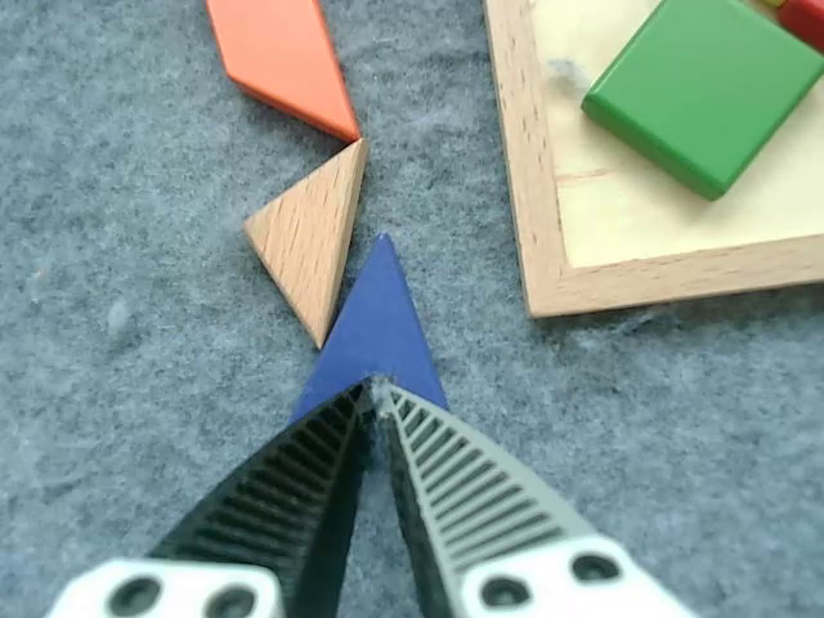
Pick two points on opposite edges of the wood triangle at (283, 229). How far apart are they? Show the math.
True size ≈ 2.4 cm
Endpoints: (245, 221), (349, 245)
Size in pixels = √((349 - 245)² + (245 - 221)²) = 107 px
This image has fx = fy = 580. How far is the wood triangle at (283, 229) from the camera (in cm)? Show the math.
Depth = focal length · true size / size in pixels = 580 · 2.4 / 107 = 13.0 cm
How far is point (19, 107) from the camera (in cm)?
15.3
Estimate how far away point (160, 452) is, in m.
0.142
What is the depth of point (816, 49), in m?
0.126
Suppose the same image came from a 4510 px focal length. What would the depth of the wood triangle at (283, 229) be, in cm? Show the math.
Depth = focal length · true size / size in pixels = 4510 · 2.4 / 107 = 101.2 cm
